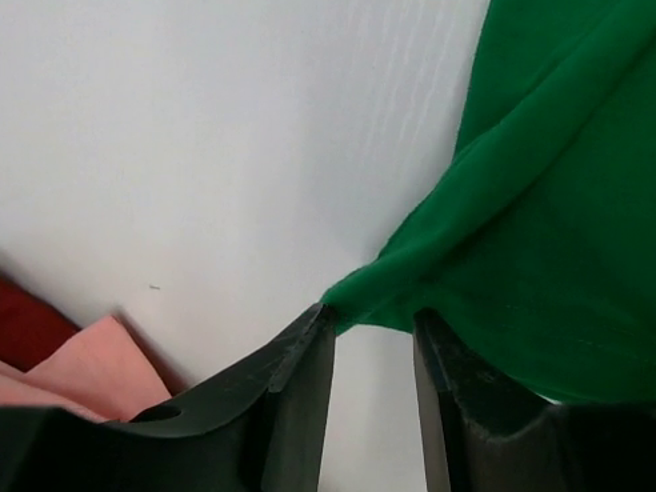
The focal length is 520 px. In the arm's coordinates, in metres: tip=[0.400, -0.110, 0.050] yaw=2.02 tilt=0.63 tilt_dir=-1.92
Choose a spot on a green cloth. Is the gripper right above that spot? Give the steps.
Green cloth: pixel (610, 239)
Spot straight below the gripper: (380, 302)
Offset right in the image ≈ 0.058 m
Offset up in the image ≈ 0.024 m
Image right, in the arm's axes = (cos(yaw), sin(yaw)) = (cos(2.02), sin(2.02)) = (-0.434, 0.901)
Image up, in the arm's axes = (-sin(yaw), cos(yaw)) = (-0.901, -0.434)
Move = offset right × image right + offset up × image up = 0.058 × (-0.434, 0.901) + 0.024 × (-0.901, -0.434) = (-0.047, 0.042) m
New position = tip + move = (0.400, -0.110) + (-0.047, 0.042) = (0.353, -0.068) m
Length of the move = √((-0.047)² + 0.042²) = 0.063 m
Lined up (within 0.02 m)? 0.063 ≥ 0.02, so no
